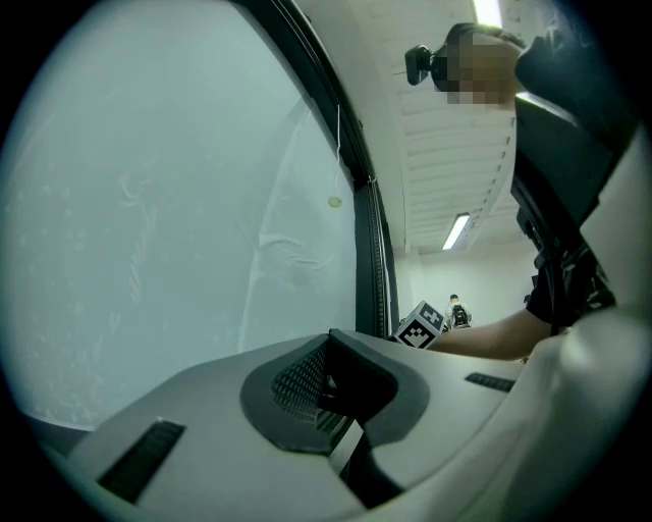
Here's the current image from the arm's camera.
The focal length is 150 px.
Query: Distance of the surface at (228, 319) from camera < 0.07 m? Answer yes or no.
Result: no
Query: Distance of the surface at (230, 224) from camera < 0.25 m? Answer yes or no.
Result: yes
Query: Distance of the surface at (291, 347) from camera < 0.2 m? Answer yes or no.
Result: yes
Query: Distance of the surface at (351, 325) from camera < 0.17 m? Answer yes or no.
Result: no
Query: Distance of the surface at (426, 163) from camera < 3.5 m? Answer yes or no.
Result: yes
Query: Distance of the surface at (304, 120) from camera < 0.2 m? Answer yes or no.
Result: no
